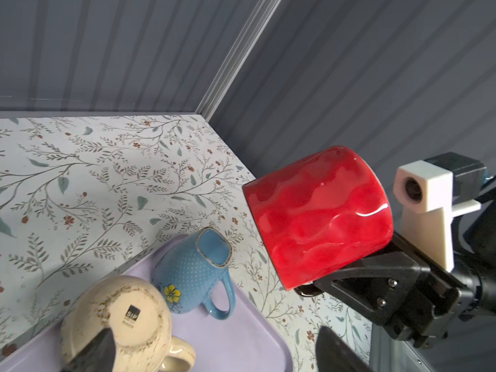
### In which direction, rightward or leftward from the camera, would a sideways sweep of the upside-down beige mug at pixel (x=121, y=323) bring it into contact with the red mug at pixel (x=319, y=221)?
Rightward

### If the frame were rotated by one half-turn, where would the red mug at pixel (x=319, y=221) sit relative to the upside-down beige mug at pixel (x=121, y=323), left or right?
Left

